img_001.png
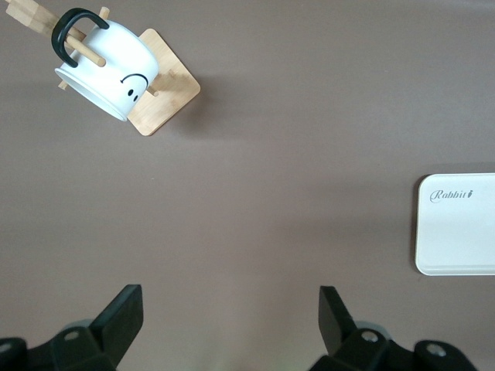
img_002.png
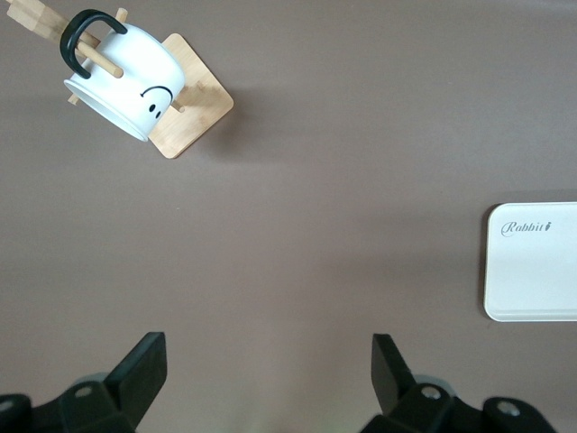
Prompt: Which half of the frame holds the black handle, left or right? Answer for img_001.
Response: left

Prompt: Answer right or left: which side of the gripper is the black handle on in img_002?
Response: left

